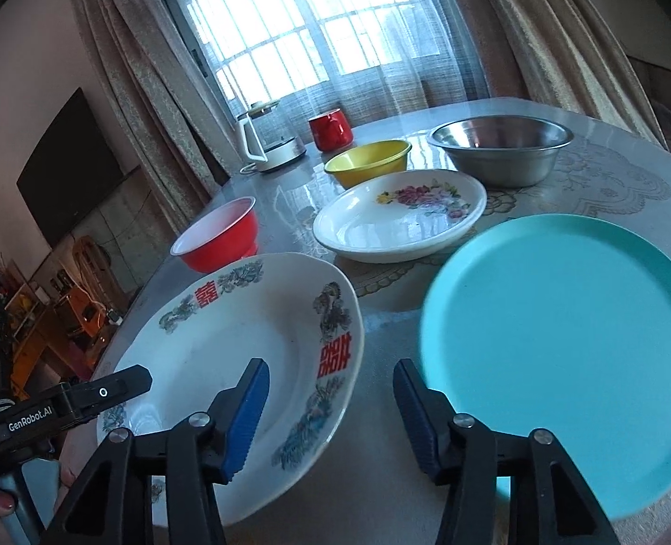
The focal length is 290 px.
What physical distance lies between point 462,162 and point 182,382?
32.0cm

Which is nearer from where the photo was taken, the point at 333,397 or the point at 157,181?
the point at 333,397

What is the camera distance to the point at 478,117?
29.5cm

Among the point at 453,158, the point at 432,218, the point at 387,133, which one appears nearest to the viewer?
the point at 432,218

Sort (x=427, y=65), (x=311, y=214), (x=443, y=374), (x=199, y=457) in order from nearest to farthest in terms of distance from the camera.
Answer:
(x=199, y=457) < (x=443, y=374) < (x=311, y=214) < (x=427, y=65)

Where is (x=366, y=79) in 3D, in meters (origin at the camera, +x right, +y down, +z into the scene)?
(0.122, -0.742, 0.916)

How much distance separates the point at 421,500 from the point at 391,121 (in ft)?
2.692

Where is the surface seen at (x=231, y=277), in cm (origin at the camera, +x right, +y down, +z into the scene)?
(-8.4, 0.4, 22.3)

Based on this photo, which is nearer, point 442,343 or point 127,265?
point 442,343

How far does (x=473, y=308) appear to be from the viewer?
0.152 metres

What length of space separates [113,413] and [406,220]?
0.288 m

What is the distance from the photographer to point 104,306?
1469 millimetres

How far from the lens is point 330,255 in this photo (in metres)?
0.260

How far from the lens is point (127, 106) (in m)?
0.810

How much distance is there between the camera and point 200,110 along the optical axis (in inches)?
34.62

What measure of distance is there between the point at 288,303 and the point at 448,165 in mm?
288

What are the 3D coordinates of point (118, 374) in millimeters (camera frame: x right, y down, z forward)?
(-135, 61, 132)

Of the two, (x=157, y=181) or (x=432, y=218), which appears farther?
(x=157, y=181)

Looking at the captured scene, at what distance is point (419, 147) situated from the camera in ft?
1.453

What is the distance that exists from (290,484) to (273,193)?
1.574 feet

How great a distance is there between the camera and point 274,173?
64.1cm

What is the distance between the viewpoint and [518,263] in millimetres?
162

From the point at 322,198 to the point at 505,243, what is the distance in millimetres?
262
